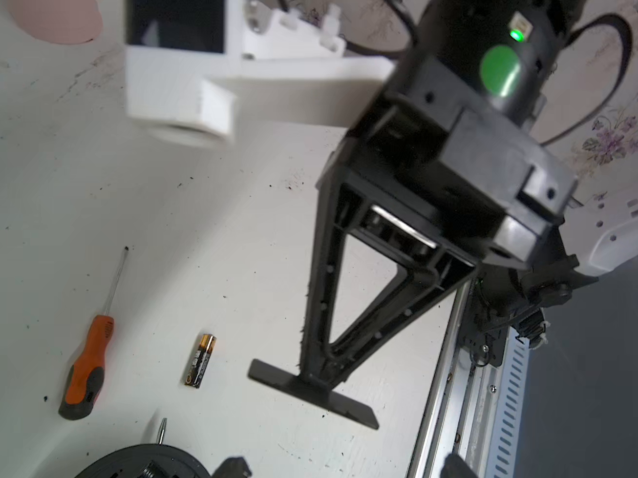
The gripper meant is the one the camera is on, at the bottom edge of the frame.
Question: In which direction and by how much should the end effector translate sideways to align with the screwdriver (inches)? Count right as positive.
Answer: -8.7

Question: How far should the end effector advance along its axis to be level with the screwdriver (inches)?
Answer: 6.3

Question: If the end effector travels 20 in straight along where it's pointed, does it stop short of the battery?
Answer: No

